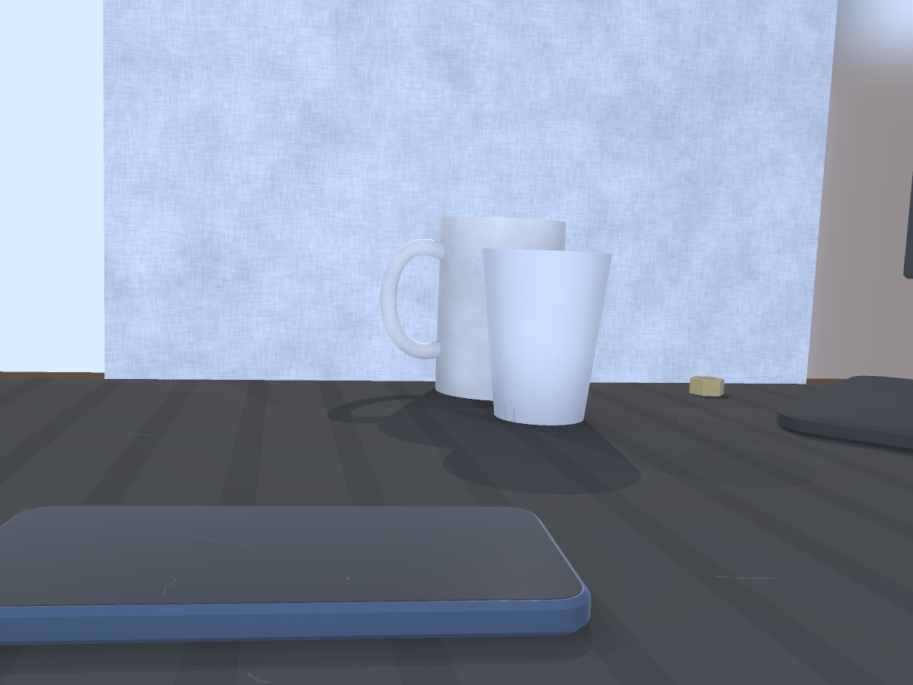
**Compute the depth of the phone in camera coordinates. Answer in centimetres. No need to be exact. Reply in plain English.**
It's roughly 19 centimetres from the lens.

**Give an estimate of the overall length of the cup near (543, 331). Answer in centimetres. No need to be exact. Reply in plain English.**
Roughly 9 centimetres at its longest.

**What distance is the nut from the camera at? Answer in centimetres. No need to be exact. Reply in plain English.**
It's roughly 52 centimetres from the lens.

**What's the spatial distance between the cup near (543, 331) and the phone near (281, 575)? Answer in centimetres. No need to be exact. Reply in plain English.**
The distance is about 24 centimetres.

